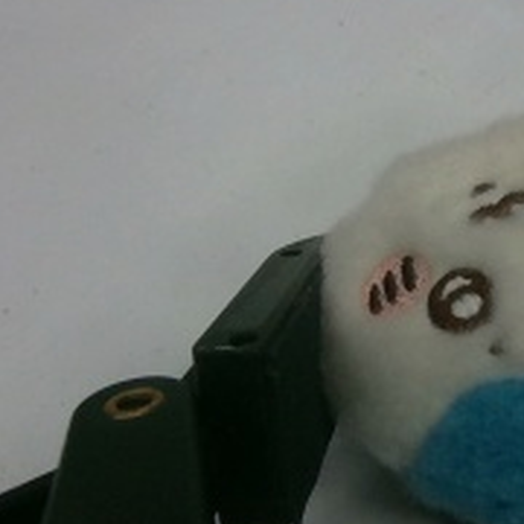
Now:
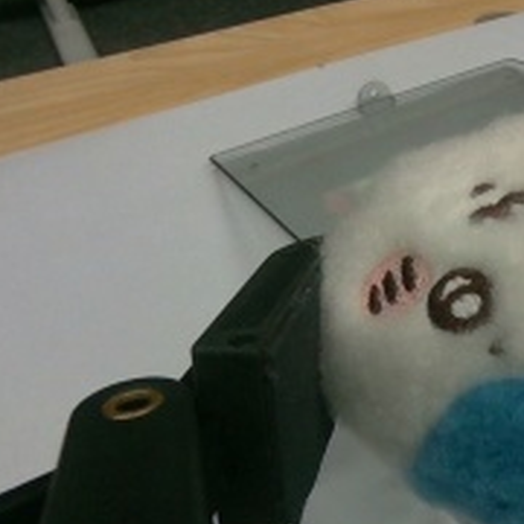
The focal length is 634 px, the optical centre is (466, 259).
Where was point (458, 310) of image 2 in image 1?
moved
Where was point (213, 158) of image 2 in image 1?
out of view
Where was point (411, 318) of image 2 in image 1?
moved
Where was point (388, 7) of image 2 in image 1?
out of view
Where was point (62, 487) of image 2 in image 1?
on the gripper
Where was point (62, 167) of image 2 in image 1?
out of view
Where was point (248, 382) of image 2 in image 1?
on the gripper
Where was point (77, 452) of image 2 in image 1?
on the gripper
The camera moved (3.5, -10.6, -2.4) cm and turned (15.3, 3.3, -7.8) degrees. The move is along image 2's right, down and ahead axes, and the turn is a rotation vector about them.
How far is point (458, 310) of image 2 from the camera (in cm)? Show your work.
In image 1: it moved, so can't triangulate
Depth ≈ 7.0 cm
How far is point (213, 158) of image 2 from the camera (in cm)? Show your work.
In image 1: out of view, so can't triangulate
Depth ≈ 29.8 cm
